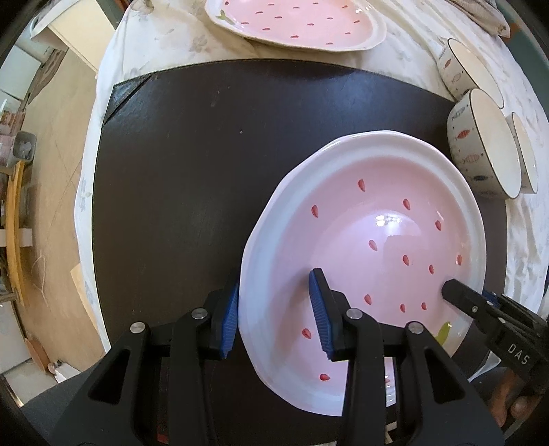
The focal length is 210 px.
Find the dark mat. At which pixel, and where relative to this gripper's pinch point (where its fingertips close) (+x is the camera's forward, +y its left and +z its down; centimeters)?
(178,164), offset (0.0, 6.6, -7.3)

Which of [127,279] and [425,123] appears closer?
[127,279]

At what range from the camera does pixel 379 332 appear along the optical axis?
64 mm

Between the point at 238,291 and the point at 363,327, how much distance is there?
0.193ft

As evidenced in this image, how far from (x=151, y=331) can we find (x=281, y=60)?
0.657 feet

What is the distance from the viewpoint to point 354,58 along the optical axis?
14.6 cm

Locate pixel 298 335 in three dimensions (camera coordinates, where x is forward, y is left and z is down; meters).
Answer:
(0.110, -0.013, 0.067)

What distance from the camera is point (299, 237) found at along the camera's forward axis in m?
0.114

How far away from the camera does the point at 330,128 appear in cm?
13.9

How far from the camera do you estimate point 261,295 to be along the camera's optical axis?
0.100 metres

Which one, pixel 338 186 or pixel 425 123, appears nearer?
pixel 338 186

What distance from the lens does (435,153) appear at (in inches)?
4.22

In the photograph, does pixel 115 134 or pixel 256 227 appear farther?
pixel 115 134

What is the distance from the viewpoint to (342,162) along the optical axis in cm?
10.8

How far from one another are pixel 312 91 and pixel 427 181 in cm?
10.8

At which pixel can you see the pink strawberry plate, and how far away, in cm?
[371,247], 12.5 cm

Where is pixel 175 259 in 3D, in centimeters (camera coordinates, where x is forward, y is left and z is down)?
(12.8, 6.7, 2.6)

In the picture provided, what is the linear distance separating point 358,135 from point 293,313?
10.7cm

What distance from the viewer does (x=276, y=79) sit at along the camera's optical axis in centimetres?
13.8
